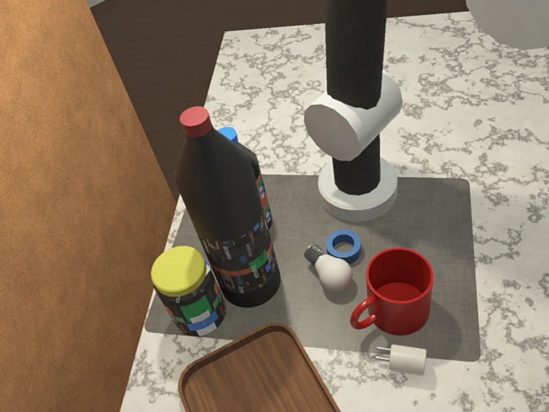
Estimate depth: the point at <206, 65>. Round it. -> The depth is 249 centimeters.
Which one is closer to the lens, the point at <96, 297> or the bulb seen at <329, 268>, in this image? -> I'd say the bulb seen at <329, 268>.
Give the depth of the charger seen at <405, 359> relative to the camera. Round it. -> Somewhere near 65 centimeters.
